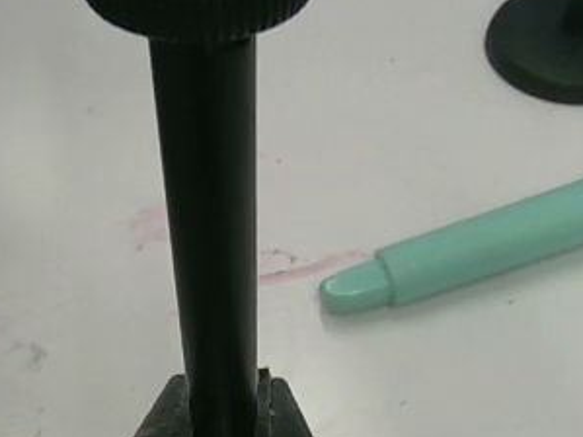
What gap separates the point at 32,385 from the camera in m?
0.397

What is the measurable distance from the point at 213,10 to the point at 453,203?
1.320 ft

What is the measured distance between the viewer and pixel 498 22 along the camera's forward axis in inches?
21.43

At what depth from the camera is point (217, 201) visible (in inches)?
3.65

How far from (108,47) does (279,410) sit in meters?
0.492

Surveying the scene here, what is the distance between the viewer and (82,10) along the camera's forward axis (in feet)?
1.962

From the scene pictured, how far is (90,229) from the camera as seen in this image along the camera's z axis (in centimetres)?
46.2

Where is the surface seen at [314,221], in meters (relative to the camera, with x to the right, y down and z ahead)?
(0.014, 0.003, 0.459)

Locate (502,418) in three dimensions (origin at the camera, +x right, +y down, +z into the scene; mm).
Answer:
(105, 99, 376)

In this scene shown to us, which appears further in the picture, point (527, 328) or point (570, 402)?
point (527, 328)

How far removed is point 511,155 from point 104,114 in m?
0.268

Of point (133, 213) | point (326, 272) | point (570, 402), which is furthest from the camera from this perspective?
point (133, 213)

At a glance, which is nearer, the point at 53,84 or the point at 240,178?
the point at 240,178

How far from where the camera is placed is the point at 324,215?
1.513ft

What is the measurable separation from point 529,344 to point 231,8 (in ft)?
1.188

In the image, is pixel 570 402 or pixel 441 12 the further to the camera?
pixel 441 12

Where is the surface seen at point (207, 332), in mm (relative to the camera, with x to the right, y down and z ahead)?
(-12, 16, 106)

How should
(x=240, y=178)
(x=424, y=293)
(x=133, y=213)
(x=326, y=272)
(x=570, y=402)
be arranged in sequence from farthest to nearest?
(x=133, y=213)
(x=326, y=272)
(x=424, y=293)
(x=570, y=402)
(x=240, y=178)

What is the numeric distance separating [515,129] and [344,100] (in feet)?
0.368

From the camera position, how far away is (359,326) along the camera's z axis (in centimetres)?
41.3

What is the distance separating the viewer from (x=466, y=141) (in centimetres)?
49.4

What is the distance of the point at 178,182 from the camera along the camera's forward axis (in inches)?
3.61

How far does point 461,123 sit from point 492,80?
0.153 feet
